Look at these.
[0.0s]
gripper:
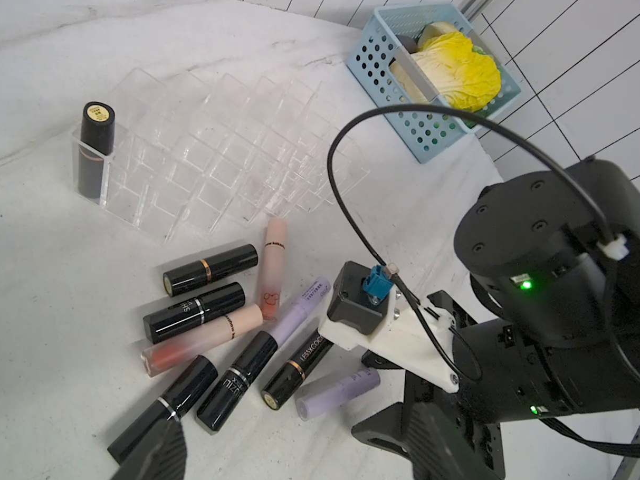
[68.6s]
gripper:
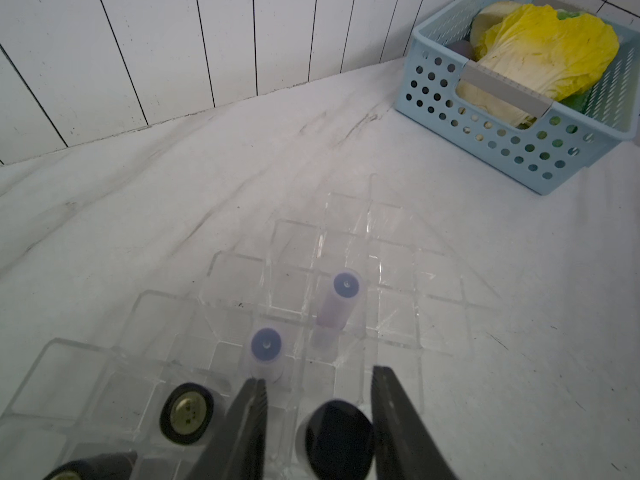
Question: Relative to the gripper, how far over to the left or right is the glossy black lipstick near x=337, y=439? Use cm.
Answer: Close to 0.9cm to the right.

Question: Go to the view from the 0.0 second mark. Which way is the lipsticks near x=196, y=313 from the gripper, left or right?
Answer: Going by the photo, left.

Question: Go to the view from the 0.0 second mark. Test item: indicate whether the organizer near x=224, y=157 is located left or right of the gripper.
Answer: Easy: left.

